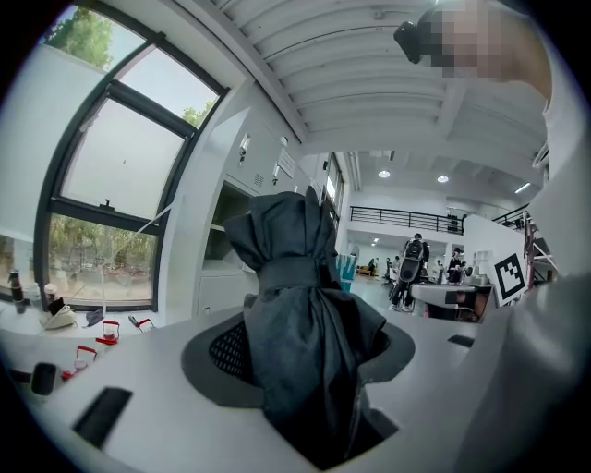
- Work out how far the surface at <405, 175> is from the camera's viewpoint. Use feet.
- 15.3 ft
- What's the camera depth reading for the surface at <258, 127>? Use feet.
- 2.2 ft
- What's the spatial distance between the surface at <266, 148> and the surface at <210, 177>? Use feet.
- 1.3 ft
